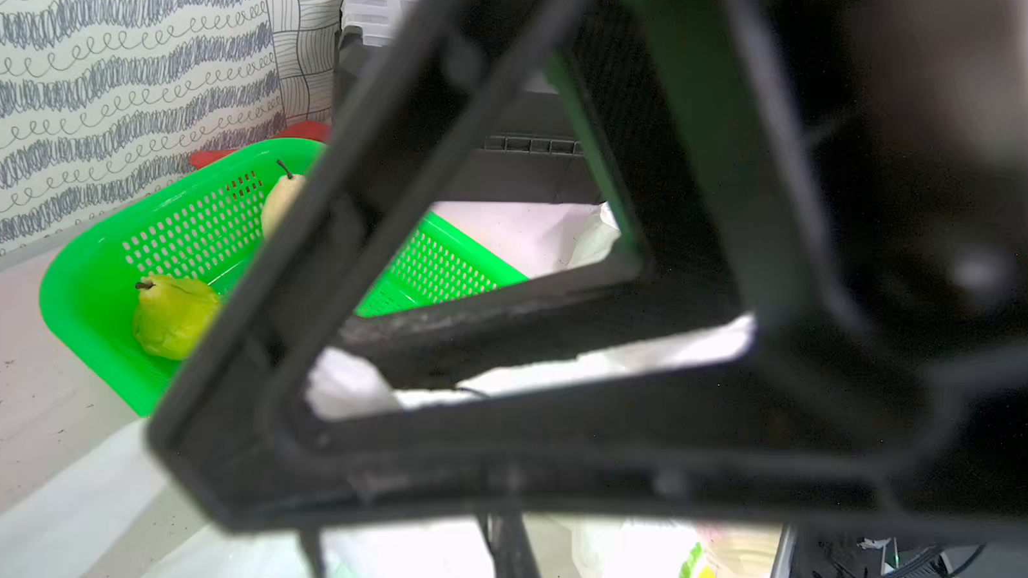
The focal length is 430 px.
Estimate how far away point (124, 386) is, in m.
0.286
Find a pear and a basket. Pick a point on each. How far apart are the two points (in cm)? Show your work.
Pear: at (176, 309), depth ~ 34.8 cm
Basket: at (189, 232), depth ~ 40.4 cm
Offset in the image plane ~ 6.9 cm
Depth offset = 40.4 - 34.8 = 5.6 cm
Straight-line distance = sqrt(offset in the image plane**2 + depth offset**2) = sqrt(6.9**2 + 5.6**2) = 8.9 cm
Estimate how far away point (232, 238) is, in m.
0.443
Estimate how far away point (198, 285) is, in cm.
38.5
